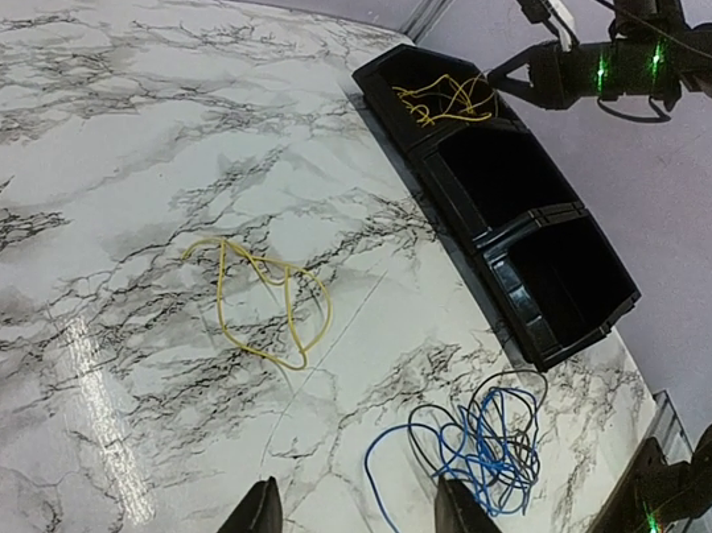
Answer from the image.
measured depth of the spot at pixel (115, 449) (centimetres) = 20
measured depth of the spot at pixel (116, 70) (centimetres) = 33
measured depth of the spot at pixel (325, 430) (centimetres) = 26
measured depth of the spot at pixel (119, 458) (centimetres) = 19
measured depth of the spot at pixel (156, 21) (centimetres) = 39
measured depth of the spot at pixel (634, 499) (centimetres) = 35
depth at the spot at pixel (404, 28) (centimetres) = 72
